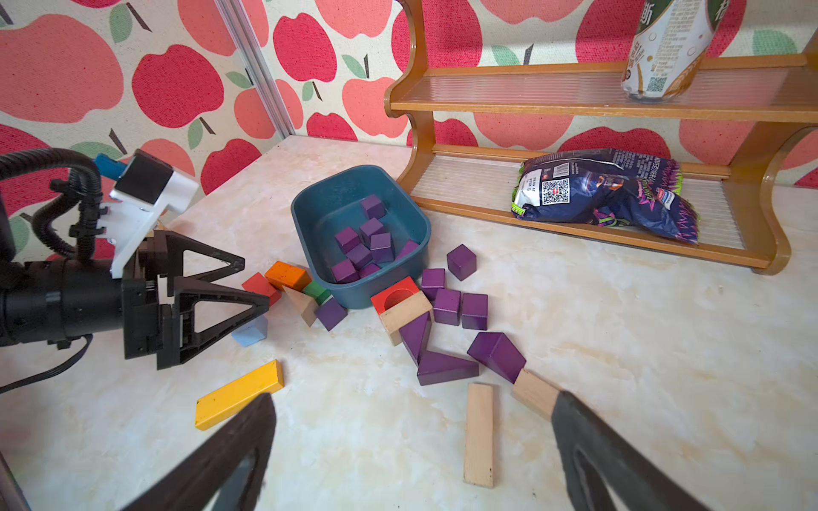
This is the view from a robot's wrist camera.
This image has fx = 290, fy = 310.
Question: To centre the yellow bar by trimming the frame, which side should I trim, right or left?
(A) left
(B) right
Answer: (B)

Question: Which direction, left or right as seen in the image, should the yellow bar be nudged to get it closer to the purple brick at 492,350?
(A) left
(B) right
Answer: (B)

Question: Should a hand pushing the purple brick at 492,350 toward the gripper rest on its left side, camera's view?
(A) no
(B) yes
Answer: (A)

